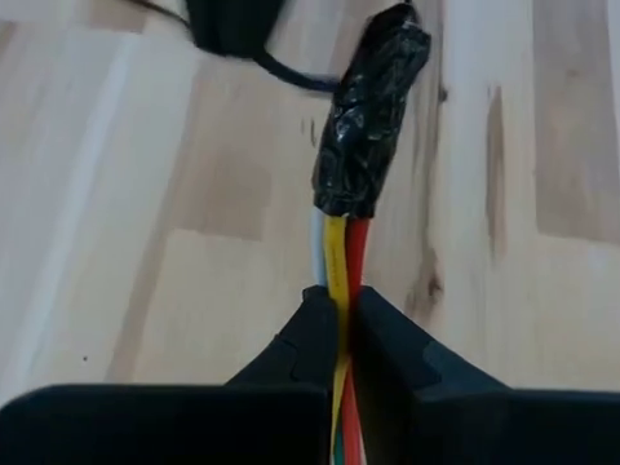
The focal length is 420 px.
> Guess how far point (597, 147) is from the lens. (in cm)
22.0 cm
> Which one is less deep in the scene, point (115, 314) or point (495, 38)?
Point (115, 314)
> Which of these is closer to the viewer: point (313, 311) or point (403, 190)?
Point (313, 311)
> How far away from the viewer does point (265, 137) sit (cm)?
21.5 cm
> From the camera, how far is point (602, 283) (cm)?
19.7 cm
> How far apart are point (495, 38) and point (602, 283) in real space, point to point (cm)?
14.5 cm
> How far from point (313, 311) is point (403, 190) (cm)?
13.4 cm
